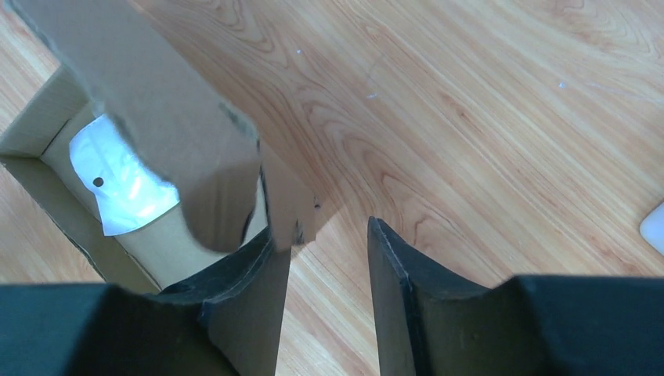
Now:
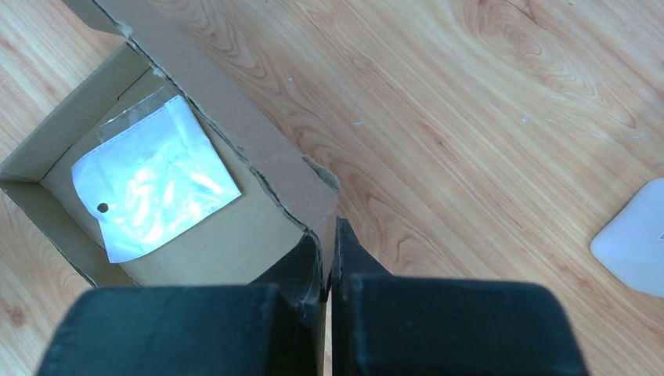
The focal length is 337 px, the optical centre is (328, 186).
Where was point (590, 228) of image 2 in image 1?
[640, 207]
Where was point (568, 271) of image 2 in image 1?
[612, 255]
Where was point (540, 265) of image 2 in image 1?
[578, 248]
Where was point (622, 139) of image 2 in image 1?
out of view
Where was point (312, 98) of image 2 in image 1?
[321, 71]
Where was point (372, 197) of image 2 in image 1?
[387, 175]
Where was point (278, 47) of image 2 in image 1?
[285, 18]
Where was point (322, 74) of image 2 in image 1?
[332, 45]
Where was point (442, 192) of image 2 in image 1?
[465, 168]
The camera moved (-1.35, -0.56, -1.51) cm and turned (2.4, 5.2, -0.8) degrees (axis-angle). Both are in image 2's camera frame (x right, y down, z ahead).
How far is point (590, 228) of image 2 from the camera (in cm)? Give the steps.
In image 1: (640, 207)
Lens distortion: small
Without the rotation = (640, 207) rotated by (-2.4, -5.2, 0.8) degrees = (588, 223)
Shift in y = 223 - 228 = -5 px, too small to triangulate
Depth: about 24.4 cm
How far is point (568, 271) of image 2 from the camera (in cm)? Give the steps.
In image 1: (612, 255)
Lens distortion: small
Without the rotation = (612, 255) rotated by (-2.4, -5.2, 0.8) degrees = (565, 268)
Shift in x = 565 - 568 = -3 px, too small to triangulate
Depth: about 24.3 cm
